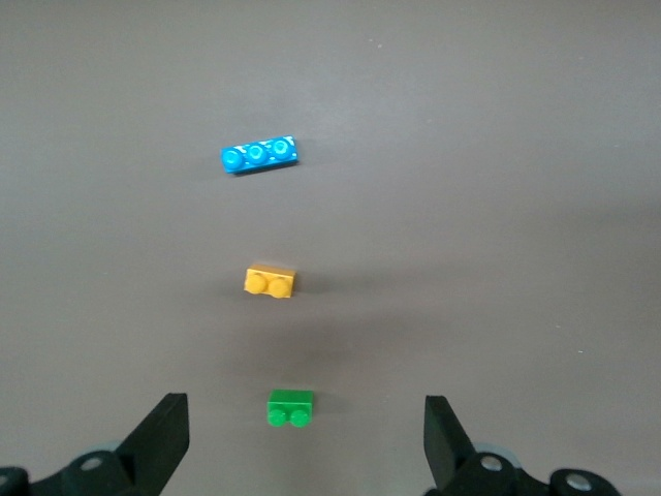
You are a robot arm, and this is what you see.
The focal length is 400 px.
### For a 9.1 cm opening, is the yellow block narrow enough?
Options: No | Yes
Yes

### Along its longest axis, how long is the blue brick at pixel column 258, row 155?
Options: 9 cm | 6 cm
9 cm

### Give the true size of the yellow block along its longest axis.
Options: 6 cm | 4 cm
6 cm

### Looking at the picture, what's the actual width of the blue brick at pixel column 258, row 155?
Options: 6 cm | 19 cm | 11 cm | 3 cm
3 cm

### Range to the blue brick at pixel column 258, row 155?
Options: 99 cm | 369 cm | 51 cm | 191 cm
51 cm

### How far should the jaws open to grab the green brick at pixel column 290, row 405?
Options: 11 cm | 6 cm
6 cm

